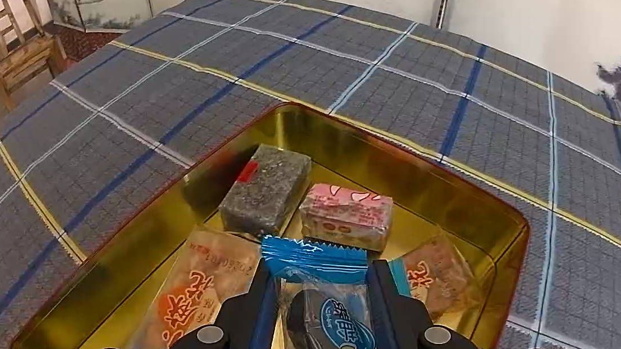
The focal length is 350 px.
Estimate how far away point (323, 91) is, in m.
0.328
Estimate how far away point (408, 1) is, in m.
0.593
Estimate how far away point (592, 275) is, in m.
0.197
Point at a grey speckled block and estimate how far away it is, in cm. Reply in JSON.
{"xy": [264, 189], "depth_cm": 20.6}
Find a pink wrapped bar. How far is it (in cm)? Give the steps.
Location: (348, 217)
Edge pixels: (299, 207), (389, 225)
Apparent span = sqrt((389 - 299)^2 + (225 - 207)^2) = 92 px
True span ≈ 5.1 cm
Depth = focal length * true span / apparent span = 350 * 5.1 / 92 = 19.4 cm
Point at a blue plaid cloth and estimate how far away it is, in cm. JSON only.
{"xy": [433, 90], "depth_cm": 34.2}
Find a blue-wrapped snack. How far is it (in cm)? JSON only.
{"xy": [323, 324], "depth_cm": 10.1}
